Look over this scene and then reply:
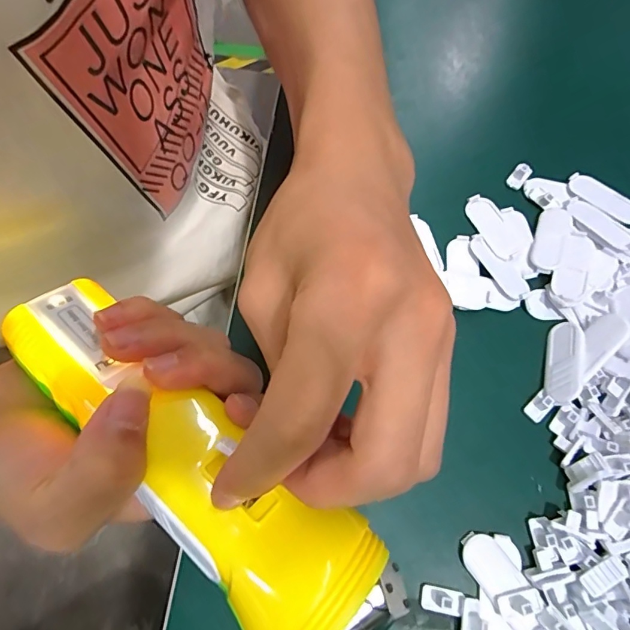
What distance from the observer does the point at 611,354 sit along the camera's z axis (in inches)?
9.91

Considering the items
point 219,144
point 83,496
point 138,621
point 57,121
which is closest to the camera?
point 83,496

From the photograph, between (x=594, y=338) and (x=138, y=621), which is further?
(x=138, y=621)

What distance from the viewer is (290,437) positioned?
0.397ft

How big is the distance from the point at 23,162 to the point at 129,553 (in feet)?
2.91

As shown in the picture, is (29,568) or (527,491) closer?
(527,491)

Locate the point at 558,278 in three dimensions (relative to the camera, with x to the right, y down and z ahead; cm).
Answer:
(14.6, -2.2, 28.0)

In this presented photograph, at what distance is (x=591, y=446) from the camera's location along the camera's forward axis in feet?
0.82

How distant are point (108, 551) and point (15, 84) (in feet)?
3.03

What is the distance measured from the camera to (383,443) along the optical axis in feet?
0.40

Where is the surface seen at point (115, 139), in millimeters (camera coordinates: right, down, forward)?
(-96, -84, 224)

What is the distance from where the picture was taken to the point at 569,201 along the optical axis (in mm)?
307

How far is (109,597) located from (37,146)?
0.92 m

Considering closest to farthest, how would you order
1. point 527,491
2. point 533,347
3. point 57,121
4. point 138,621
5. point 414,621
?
point 57,121
point 414,621
point 527,491
point 533,347
point 138,621

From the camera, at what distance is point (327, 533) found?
0.15 meters

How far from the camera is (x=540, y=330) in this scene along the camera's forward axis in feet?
0.91

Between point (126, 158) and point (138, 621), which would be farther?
point (138, 621)

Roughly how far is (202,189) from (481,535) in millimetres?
293

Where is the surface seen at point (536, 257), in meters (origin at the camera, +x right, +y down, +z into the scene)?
(0.138, -0.035, 0.289)

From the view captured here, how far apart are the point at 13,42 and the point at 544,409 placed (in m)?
0.29

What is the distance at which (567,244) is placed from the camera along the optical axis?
0.29 metres

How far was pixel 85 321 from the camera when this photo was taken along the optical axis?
0.18 meters

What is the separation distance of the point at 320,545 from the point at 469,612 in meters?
0.12
